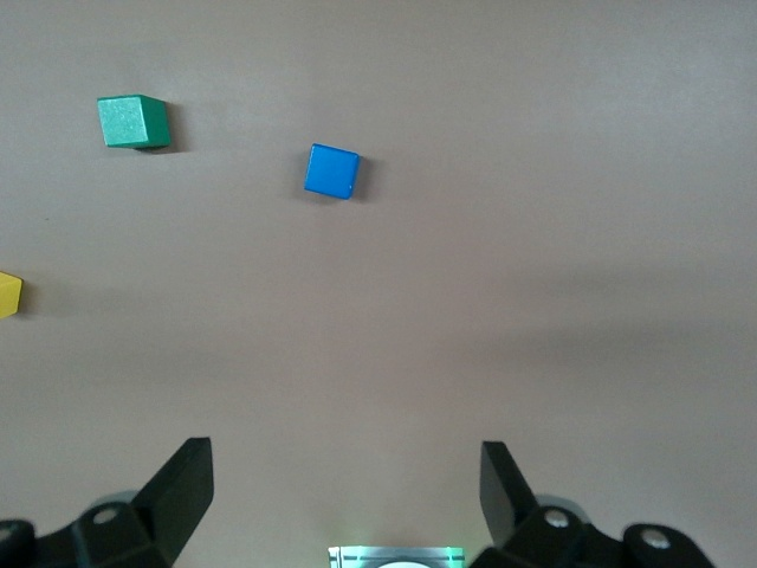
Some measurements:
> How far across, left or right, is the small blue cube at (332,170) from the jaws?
left 3.8 centimetres
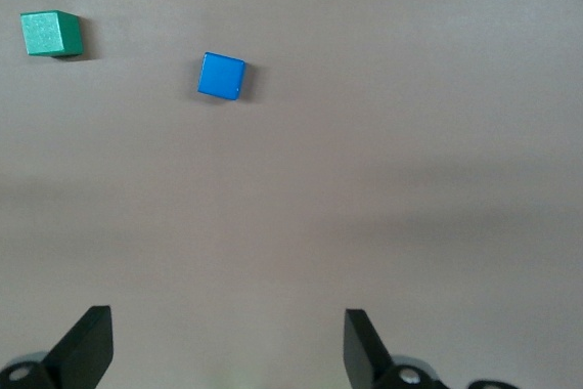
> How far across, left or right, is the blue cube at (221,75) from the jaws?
left 3.1 centimetres
